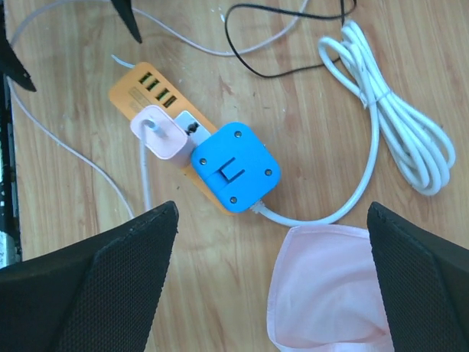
To put the blue plug adapter at the orange power strip, which way in the frame must it move? Answer with up or down. -> Up.
For a robot that picked up the blue plug adapter, which way would it carry it to reach the pink cloth located at (327, 317), left or right in the frame? -> Right.
If the robot picked up the blue plug adapter, which horizontal direction would it need to carry it to reach the orange power strip? -> Left.
